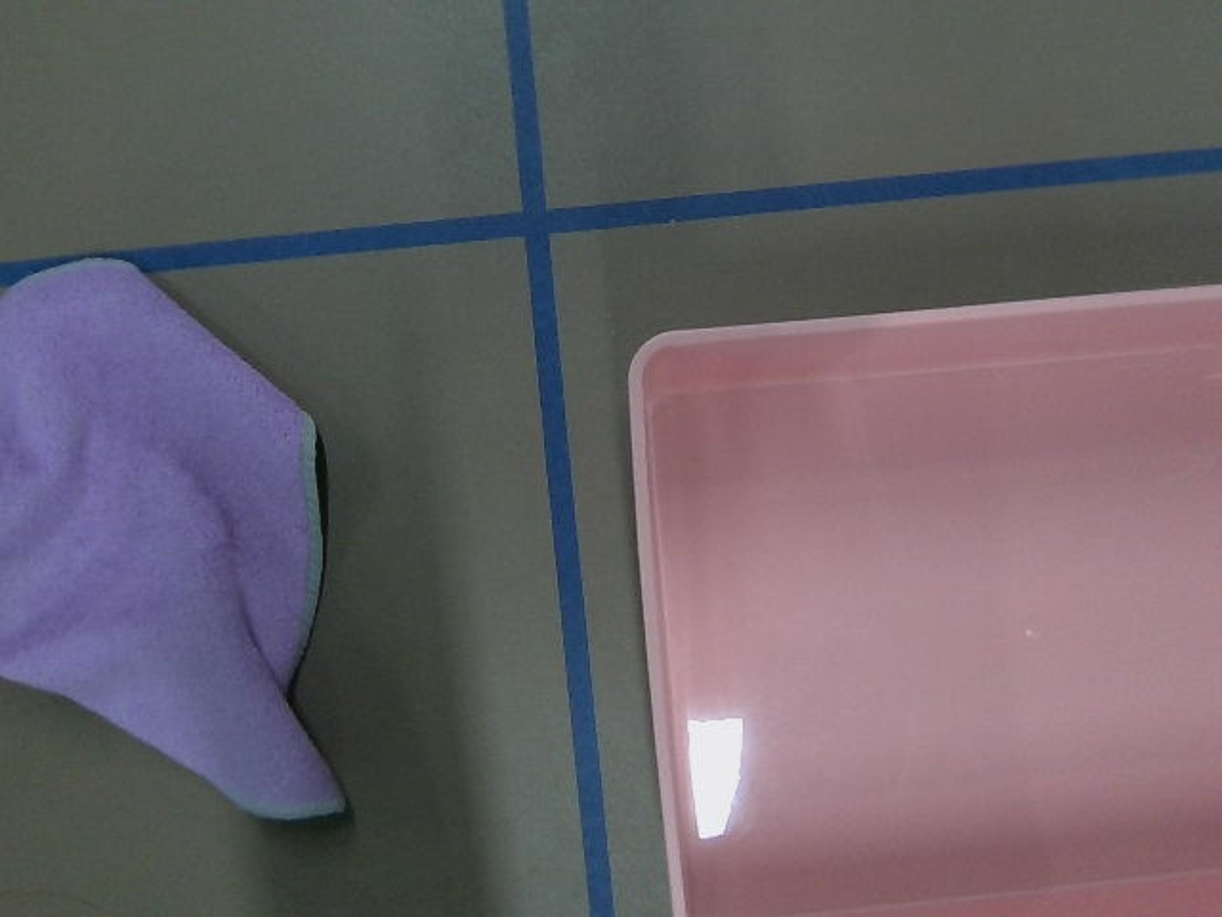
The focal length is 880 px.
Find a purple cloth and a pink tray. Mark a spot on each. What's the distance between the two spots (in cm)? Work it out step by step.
Purple cloth: at (163, 543), depth ≈ 34.5 cm
Pink tray: at (930, 530), depth ≈ 36.7 cm
Offset across the image ≈ 30.8 cm
Depth offset = 36.7 - 34.5 = 2.2 cm
Distance = sqrt(offset across the image^2 + depth offset^2) = sqrt(30.8^2 + 2.2^2) = 30.9 cm
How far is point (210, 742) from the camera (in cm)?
33.9
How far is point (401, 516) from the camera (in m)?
0.368
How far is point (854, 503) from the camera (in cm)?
36.7
